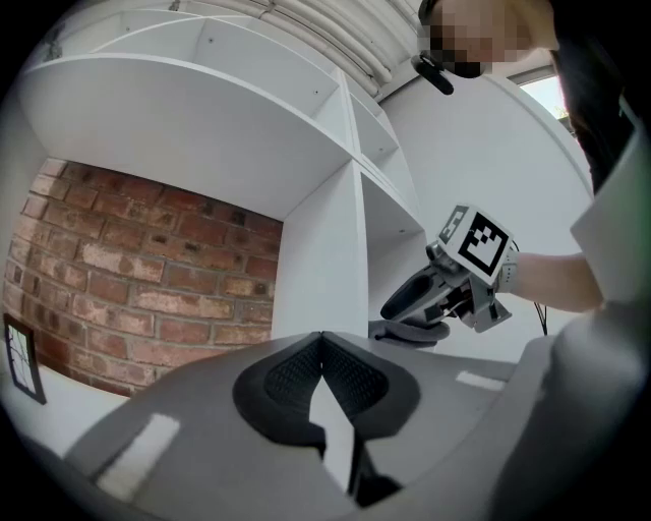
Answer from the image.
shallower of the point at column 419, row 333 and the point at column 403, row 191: the point at column 419, row 333
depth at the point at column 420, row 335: 16.6cm
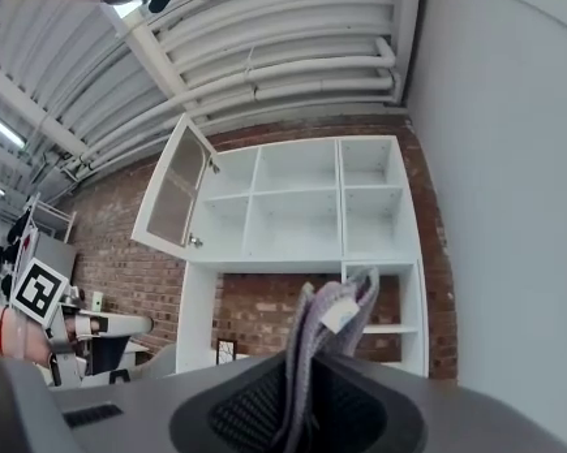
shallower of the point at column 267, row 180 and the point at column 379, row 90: the point at column 267, row 180
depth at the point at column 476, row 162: 62.1cm
